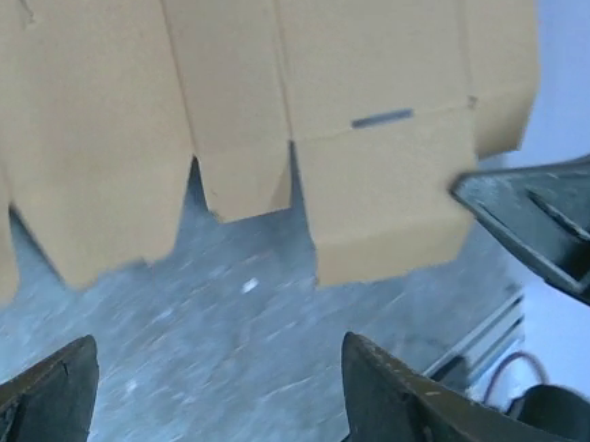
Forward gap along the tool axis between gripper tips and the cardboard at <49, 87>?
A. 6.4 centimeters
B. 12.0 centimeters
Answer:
B. 12.0 centimeters
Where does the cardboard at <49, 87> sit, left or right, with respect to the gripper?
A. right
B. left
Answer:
B. left
